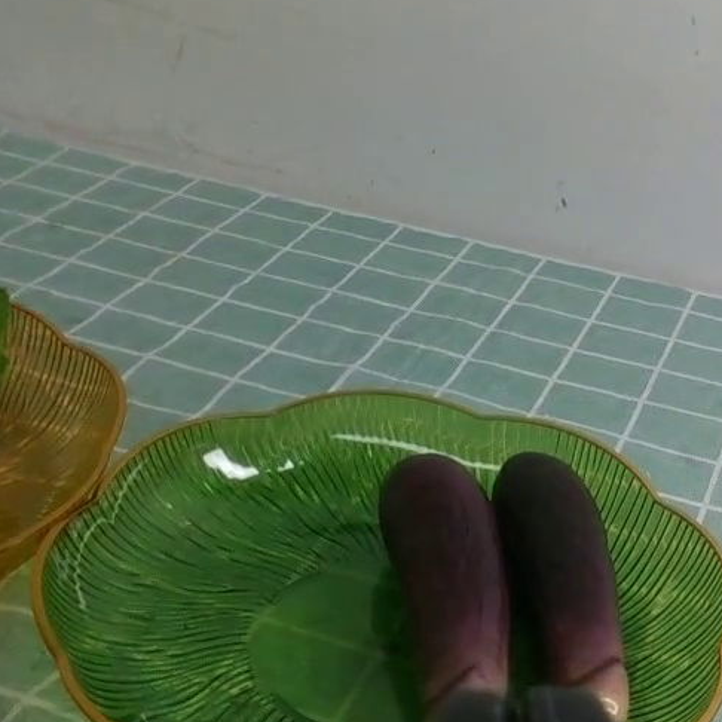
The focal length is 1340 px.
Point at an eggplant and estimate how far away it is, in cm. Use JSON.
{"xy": [557, 560], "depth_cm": 50.8}
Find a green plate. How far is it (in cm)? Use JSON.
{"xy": [214, 590], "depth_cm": 53.0}
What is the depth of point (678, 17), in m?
0.773
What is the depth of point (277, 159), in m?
0.906
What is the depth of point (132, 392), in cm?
66.2
